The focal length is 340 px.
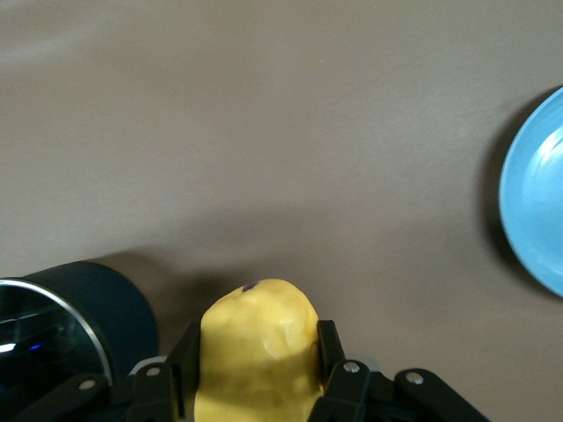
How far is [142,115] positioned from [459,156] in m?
0.300

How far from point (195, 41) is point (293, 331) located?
11.56 inches

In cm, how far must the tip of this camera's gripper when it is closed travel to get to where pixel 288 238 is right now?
16.6

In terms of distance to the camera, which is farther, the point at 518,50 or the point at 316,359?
the point at 518,50

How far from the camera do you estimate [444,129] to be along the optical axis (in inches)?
11.82

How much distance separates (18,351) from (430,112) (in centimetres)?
45.3

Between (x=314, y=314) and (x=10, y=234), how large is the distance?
37.1 cm

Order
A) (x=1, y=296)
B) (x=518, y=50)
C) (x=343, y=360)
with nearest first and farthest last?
(x=343, y=360) → (x=518, y=50) → (x=1, y=296)

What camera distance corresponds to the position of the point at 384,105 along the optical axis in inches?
12.01

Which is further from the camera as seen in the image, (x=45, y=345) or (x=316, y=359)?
(x=45, y=345)

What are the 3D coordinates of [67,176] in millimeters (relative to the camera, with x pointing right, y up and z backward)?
(-223, 37, -347)

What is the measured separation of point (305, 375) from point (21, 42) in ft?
1.369

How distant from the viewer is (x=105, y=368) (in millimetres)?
266

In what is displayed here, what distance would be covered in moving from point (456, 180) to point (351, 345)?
0.182 metres

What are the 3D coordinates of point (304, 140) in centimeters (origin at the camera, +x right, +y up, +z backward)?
(2.0, 6.7, -31.6)

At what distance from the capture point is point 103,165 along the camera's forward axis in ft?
1.120

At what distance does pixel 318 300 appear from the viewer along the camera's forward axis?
327 mm

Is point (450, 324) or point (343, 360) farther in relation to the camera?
point (450, 324)

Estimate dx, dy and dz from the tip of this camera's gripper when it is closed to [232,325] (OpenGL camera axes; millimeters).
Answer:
(-9, 15, 29)

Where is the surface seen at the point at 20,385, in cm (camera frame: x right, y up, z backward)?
(-26.0, -17.1, -33.4)

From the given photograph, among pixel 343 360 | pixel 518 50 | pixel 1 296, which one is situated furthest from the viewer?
pixel 1 296

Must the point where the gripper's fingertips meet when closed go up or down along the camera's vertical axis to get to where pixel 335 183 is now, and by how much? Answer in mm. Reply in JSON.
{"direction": "up", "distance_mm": 87}

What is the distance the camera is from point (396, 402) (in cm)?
10.3

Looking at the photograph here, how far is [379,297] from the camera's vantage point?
0.319 m

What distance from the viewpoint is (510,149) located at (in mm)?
274

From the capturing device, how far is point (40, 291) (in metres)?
0.263

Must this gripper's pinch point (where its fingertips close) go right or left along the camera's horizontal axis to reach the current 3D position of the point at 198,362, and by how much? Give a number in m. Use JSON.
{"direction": "left", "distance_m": 0.025}
